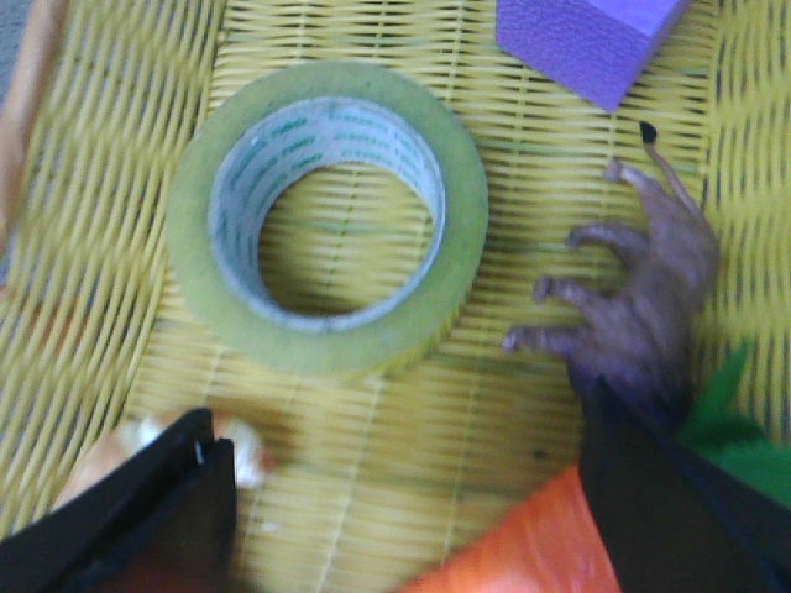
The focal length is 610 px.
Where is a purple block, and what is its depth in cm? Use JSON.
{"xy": [588, 37], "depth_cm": 22.3}
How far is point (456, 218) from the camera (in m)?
0.204
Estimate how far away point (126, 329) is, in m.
0.248
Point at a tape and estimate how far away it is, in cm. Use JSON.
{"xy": [469, 236], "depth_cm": 20.3}
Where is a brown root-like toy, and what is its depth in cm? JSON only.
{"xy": [643, 297], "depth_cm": 21.4}
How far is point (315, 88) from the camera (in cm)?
22.1
